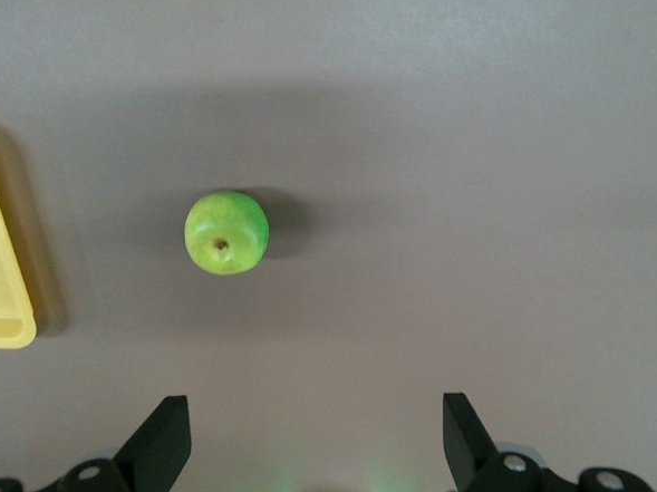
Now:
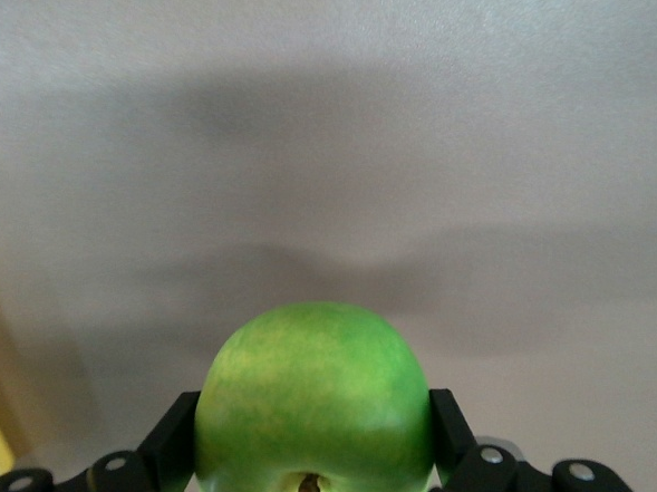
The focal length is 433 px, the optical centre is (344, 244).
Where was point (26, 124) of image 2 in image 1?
[71, 113]
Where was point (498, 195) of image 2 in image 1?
[305, 166]
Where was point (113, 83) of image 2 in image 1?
[118, 97]
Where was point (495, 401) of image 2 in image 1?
[315, 282]
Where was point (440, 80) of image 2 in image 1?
[273, 109]
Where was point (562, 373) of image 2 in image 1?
[348, 266]
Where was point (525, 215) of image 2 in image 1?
[319, 177]
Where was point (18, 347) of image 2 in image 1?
[49, 237]
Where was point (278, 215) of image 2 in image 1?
[197, 169]
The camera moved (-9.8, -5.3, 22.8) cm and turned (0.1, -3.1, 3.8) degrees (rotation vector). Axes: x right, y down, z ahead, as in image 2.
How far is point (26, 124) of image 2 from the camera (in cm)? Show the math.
In image 1: (71, 113)
Lens distortion: small
Without the rotation = (71, 113) rotated by (-0.1, 3.1, -3.8) degrees = (95, 135)
Disparity in x = 95 - 26 = 69 px
Pixels from centre = 95 - 344 = -249 px
Depth = (focal length · move right - pixels from centre · move ahead) / disparity = (433 · (-9.8) - (-249) · 22.8) / 69 = (-4243.4 - (-5677.2)) / 69 = 1433.8 / 69 = 20.8 cm
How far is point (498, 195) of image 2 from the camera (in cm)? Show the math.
In image 1: (305, 166)
Lens distortion: small
Without the rotation = (305, 166) rotated by (-0.1, 3.1, -3.8) degrees = (323, 169)
Disparity in x = 323 - 498 = -175 px
Pixels from centre = 323 - 344 = -21 px
Depth = (focal length · move right - pixels from centre · move ahead) / disparity = (433 · (-9.8) - (-21) · 22.8) / (-175) = (-4243.4 - (-478.8)) / (-175) = -3764.6 / (-175) = 21.5 cm
